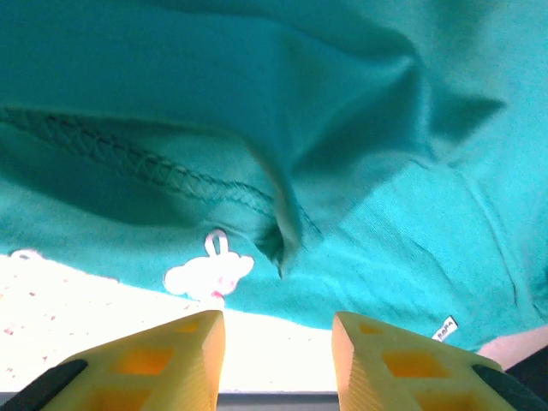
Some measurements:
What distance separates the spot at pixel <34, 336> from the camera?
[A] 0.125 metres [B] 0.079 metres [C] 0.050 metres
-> A
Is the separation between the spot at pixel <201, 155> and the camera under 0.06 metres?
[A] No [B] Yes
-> A
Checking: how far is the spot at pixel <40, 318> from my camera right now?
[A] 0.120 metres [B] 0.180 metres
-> A
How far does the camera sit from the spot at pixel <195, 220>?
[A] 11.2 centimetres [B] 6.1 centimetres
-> A
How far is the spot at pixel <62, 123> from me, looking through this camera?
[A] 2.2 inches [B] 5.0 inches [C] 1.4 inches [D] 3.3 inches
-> D
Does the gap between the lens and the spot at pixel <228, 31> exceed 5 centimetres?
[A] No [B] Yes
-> B
